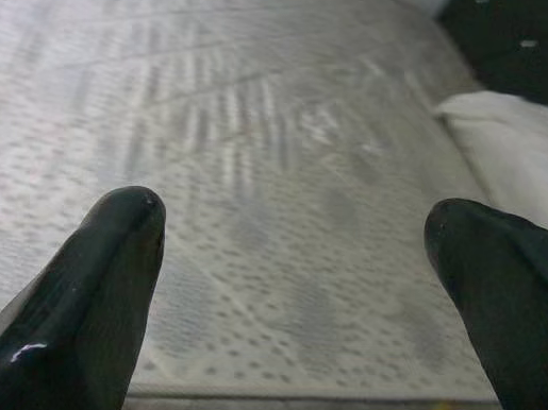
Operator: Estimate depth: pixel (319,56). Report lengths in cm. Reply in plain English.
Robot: The depth of pixel (319,56) is 93.5 cm.
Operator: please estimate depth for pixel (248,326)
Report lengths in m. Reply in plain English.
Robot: In camera coordinates, pixel (248,326) has a depth of 0.444 m.
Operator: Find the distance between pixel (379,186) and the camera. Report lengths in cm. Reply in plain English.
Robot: From the viewpoint of this photo, pixel (379,186) is 71.0 cm away.
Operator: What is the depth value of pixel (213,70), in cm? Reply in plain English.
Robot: From the viewpoint of this photo, pixel (213,70) is 71.1 cm away.
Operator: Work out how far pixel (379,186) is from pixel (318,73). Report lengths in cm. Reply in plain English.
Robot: Pixel (379,186) and pixel (318,73) sit about 30.4 cm from each other.
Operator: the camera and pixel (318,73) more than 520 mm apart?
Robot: Yes
